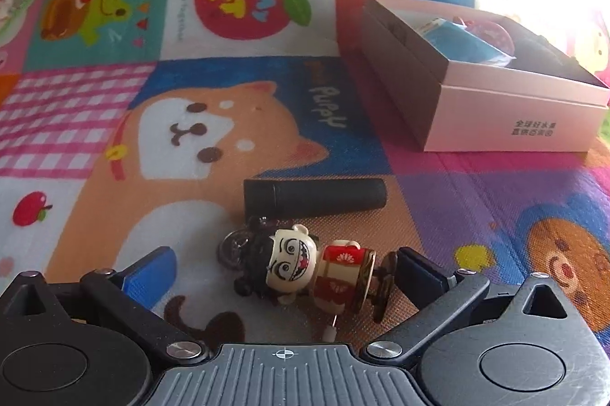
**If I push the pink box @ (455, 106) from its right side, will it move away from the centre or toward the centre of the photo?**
toward the centre

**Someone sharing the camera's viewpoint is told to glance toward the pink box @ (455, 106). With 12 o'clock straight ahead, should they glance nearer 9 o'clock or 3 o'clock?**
3 o'clock

